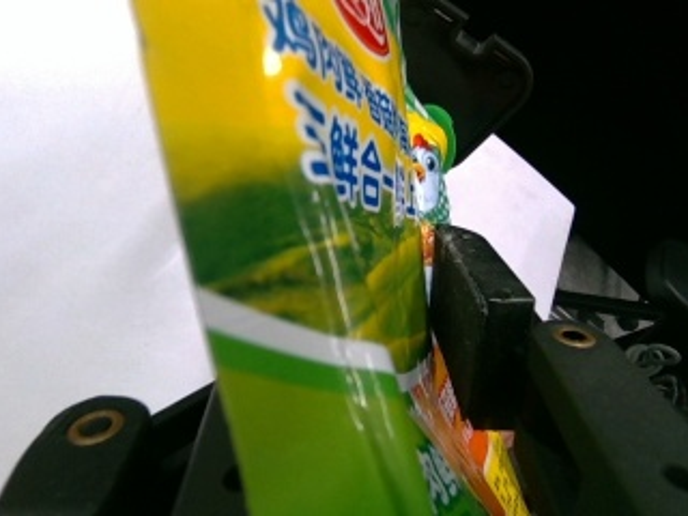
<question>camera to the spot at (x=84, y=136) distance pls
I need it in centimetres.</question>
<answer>26.4 cm</answer>
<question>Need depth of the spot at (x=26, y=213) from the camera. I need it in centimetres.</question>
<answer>23.1 cm</answer>
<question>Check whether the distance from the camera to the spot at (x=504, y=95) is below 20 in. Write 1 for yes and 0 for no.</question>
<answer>1</answer>
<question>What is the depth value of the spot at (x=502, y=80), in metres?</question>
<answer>0.199 m</answer>
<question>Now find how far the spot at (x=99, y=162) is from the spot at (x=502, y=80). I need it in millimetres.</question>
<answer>216 mm</answer>
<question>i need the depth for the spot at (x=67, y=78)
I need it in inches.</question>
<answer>10.8 in</answer>
